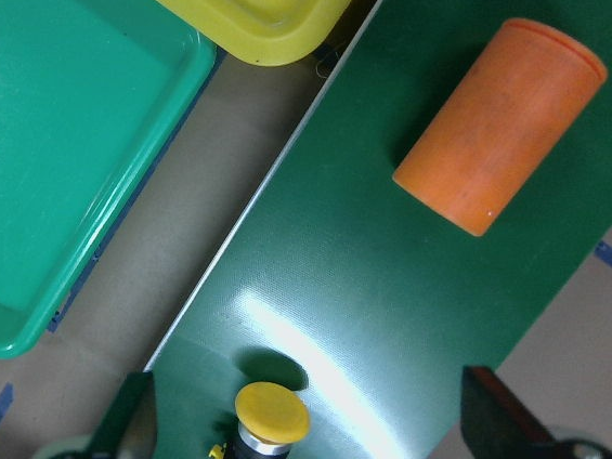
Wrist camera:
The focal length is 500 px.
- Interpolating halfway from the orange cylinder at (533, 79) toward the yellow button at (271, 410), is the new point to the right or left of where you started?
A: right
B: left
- B
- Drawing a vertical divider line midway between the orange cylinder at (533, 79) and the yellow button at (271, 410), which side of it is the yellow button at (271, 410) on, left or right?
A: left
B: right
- A
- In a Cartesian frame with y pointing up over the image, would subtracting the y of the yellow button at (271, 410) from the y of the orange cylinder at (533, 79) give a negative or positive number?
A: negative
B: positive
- B
